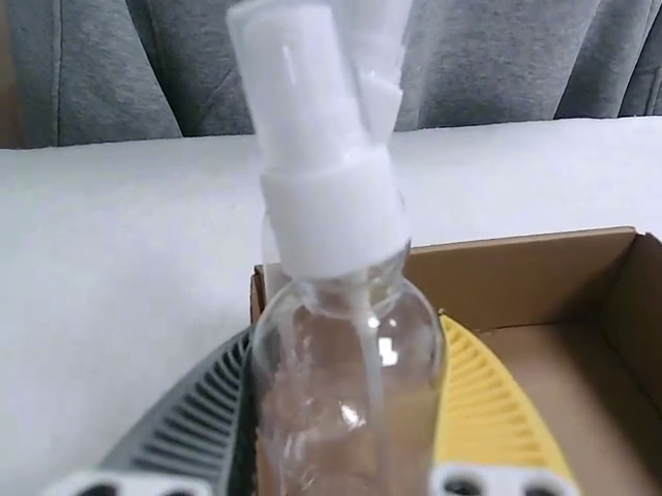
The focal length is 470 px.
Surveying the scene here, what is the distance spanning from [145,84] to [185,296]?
6.37 inches

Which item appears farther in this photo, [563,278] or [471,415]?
[563,278]

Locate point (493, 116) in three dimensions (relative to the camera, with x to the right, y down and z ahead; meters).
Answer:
(0.123, -0.102, 0.358)

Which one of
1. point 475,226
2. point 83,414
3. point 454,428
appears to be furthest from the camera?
point 475,226

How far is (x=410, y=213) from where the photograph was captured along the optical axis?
0.955ft

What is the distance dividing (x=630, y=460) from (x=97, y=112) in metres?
0.343

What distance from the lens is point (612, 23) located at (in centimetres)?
33.9

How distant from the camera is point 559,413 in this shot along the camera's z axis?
0.592 ft

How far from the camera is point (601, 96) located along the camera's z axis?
0.378 m

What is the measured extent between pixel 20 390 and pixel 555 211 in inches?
11.91

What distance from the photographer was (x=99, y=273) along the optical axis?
0.233 m

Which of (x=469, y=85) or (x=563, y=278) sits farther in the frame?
(x=469, y=85)

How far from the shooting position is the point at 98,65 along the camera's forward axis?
295mm

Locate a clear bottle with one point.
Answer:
(348, 393)

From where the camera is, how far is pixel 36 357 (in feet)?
0.637

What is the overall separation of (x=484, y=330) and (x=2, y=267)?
0.233 metres

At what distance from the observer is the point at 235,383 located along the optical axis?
9.8cm

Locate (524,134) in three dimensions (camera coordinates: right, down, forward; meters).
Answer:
(0.156, -0.093, 0.380)
